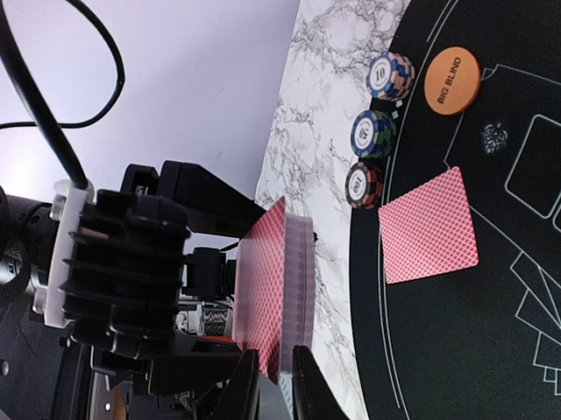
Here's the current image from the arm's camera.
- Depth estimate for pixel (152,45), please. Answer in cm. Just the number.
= 48.5
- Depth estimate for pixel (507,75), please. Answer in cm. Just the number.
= 12.5
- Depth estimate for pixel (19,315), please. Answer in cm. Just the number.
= 269.5
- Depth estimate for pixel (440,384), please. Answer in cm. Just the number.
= 15.3
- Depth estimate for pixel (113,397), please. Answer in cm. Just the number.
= 311.1
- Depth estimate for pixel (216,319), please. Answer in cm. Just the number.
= 83.6
